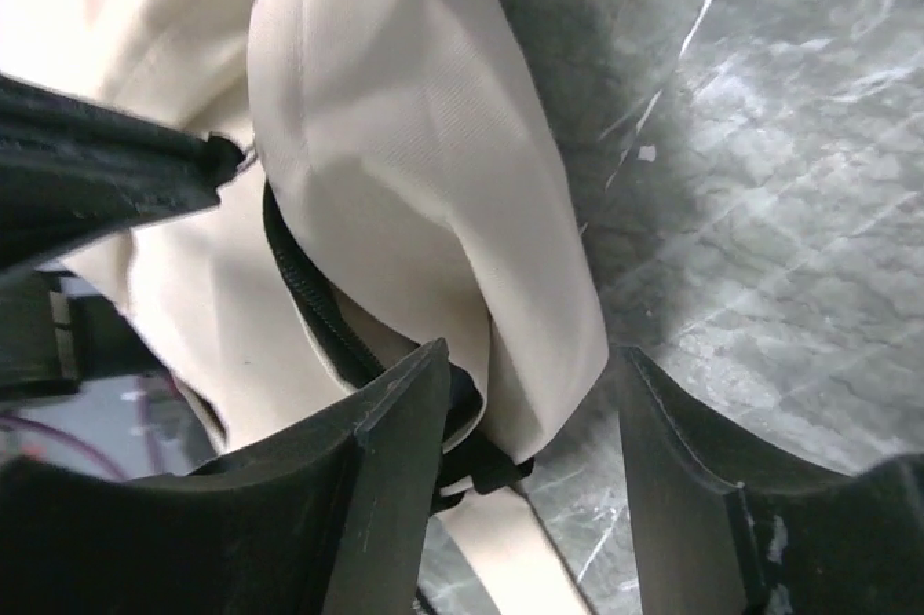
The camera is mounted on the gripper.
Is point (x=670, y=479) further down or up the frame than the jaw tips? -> down
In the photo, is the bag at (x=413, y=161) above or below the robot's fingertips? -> above
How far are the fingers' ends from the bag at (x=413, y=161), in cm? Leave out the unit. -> 6.4
